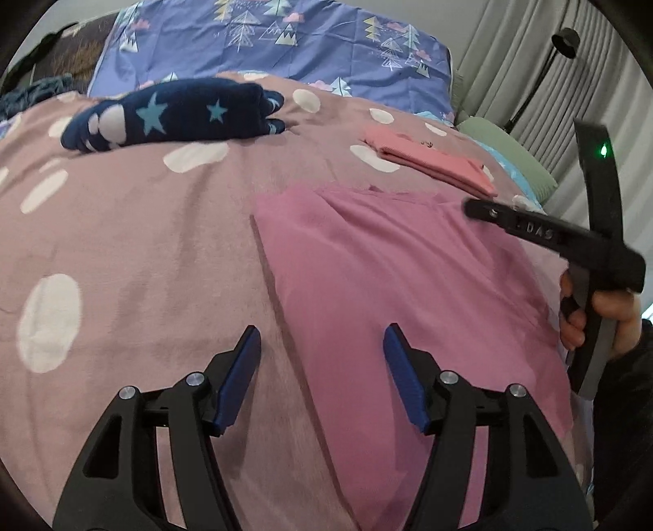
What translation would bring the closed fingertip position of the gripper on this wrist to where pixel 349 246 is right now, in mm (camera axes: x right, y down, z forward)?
(16, -47, 24)

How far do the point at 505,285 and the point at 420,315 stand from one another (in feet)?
0.319

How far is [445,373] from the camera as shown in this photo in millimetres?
75

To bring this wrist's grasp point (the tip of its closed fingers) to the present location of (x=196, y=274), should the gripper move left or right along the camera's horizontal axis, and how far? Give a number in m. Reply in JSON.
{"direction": "left", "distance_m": 0.072}

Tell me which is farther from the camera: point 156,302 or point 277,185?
point 277,185

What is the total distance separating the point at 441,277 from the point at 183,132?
0.301 meters

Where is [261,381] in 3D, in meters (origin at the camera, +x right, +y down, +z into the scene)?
(-0.029, 0.054, 0.106)

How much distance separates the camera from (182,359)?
0.099 meters

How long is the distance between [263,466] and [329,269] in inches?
4.16

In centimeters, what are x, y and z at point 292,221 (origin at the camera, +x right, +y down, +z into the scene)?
(-2.0, -2.8, 15.8)

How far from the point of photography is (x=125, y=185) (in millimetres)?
156

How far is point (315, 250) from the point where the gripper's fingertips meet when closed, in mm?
46

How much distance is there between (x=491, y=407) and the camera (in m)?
0.061

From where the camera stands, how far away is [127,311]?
0.335 ft

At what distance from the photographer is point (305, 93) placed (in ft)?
1.471

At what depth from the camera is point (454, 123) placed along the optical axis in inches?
40.36

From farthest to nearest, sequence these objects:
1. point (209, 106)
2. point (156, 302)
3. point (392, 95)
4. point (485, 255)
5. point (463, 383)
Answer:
point (392, 95), point (209, 106), point (485, 255), point (156, 302), point (463, 383)

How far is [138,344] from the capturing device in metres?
0.095

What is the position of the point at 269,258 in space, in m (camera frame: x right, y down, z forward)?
(-0.031, -0.004, 0.143)

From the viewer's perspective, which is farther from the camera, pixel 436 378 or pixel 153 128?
pixel 153 128

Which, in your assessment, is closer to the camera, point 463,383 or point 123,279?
point 463,383

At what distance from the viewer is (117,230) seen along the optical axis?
128mm

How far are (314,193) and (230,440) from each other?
0.167 metres

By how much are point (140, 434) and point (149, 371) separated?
50 millimetres

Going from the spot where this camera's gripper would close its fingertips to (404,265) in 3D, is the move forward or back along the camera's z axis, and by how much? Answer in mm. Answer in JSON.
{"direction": "forward", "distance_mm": 27}

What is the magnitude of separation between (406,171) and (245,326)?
0.247m

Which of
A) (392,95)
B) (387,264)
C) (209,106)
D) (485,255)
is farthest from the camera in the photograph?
(392,95)
